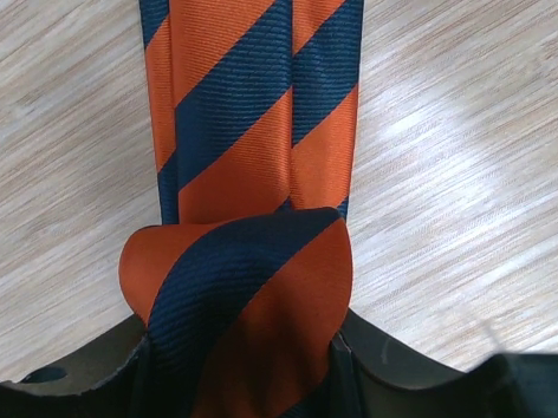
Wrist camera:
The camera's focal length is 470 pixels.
What's the distance to pixel x=529, y=150 from the camera position? (in inches)
5.8 inches
Which is nearer in depth, pixel x=115, y=180 or pixel x=188, y=298?
Pixel x=188, y=298
Give the depth of pixel x=205, y=352 relative to the camera. (in inches)
3.7 inches
